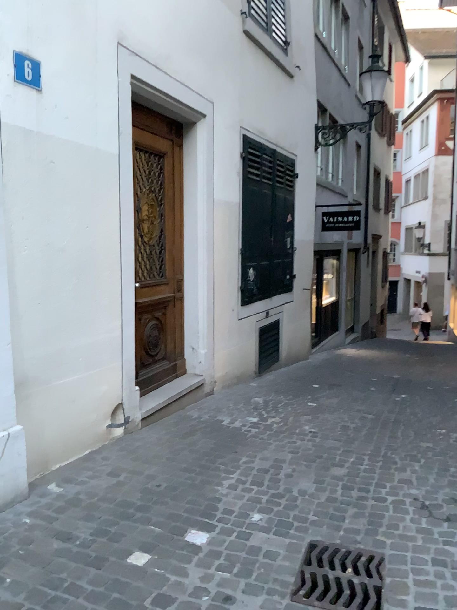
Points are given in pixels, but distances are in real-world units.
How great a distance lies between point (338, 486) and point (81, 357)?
6.11ft

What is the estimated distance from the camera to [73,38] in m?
3.14

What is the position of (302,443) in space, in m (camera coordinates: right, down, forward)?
(0.58, 1.13, 3.96)

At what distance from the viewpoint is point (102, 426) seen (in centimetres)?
370

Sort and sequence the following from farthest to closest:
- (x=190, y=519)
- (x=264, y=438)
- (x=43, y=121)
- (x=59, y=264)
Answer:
(x=264, y=438), (x=59, y=264), (x=43, y=121), (x=190, y=519)

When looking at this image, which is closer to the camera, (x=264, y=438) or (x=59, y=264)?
(x=59, y=264)

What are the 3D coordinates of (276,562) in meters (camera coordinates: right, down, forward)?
(0.23, 1.24, 2.39)

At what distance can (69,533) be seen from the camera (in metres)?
2.51

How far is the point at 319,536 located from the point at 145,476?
1.16 metres

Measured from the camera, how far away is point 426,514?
2.83 metres

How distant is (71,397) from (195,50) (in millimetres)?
3177

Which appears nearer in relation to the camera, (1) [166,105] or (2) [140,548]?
(2) [140,548]

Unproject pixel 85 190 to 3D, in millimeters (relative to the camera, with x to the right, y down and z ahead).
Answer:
(-928, -704, 3332)

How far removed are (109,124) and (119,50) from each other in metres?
0.55

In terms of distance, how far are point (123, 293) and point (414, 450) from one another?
2.50 metres

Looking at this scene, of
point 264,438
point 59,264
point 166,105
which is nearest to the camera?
point 59,264

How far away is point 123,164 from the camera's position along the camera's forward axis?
368cm

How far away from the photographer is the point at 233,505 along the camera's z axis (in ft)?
9.53

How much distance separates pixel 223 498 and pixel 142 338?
73.8 inches

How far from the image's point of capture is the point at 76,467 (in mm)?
3271

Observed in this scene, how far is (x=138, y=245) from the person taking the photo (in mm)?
4387

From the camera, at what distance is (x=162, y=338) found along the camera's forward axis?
15.9 feet

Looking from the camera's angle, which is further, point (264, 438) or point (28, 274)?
point (264, 438)
